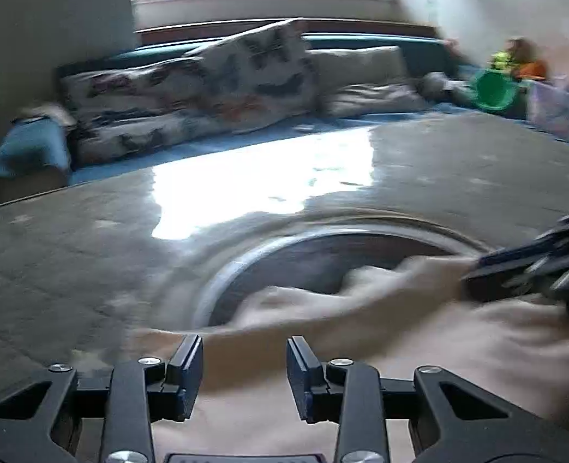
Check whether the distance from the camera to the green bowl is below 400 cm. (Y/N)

Y.

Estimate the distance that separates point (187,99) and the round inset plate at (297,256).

148.2 cm.

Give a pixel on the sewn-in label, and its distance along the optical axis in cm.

Can't see any sewn-in label.

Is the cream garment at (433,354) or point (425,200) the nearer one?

The cream garment at (433,354).

